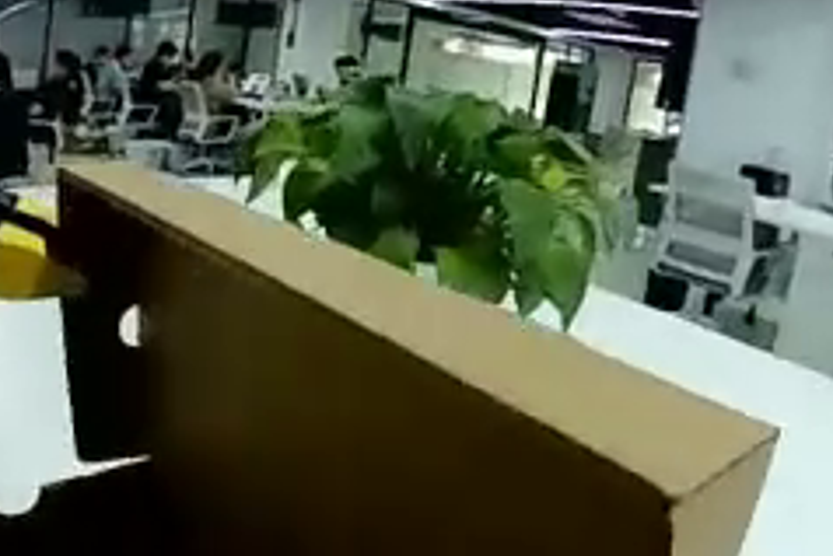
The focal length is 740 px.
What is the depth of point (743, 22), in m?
5.13
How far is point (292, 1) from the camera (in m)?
5.71
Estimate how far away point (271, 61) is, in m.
5.98
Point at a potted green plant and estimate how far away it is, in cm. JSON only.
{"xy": [446, 183], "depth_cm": 63.5}
